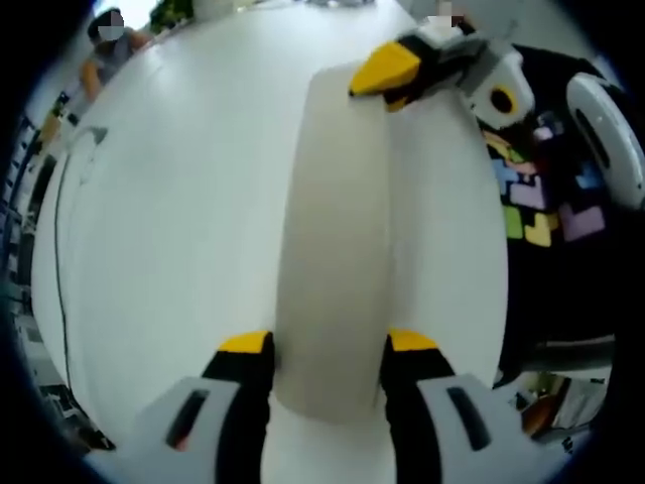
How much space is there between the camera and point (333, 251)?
0.098m

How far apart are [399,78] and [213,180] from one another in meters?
0.155

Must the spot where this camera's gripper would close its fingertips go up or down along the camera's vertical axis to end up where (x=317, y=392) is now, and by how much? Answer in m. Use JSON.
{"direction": "down", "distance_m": 0.025}

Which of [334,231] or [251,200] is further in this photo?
[251,200]

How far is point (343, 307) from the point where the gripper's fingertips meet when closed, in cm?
4.0

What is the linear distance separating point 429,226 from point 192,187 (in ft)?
0.630

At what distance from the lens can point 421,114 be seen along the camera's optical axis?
17.6 centimetres

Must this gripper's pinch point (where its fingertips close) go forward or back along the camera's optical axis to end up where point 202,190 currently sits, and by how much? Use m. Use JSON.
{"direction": "forward", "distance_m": 0.021}

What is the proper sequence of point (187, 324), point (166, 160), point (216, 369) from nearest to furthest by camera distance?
point (216, 369) → point (187, 324) → point (166, 160)

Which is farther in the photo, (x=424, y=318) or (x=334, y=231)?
(x=424, y=318)

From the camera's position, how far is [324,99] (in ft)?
0.400

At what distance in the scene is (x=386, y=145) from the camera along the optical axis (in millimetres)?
97

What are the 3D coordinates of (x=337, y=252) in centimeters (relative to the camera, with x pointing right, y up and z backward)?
(0.3, -0.6, -9.7)

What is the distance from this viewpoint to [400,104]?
0.132 m

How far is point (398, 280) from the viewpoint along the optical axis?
0.134 m

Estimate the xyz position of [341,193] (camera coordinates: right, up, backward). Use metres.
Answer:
(0.006, 0.023, -0.102)

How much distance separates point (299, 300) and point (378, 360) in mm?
47

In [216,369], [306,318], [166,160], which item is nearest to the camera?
[216,369]

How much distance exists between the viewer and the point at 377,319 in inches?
3.38

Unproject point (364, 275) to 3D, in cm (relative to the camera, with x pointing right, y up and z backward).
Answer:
(1.5, -1.6, -9.1)

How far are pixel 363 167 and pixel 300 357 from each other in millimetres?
98

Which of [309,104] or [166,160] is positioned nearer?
[309,104]

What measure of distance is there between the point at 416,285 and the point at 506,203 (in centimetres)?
16.7

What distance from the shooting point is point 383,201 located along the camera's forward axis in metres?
0.093

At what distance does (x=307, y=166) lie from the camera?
0.374 ft

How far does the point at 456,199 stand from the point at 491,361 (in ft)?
0.482

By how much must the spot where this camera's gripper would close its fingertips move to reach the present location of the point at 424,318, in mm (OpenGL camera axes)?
(68, -4, -4)
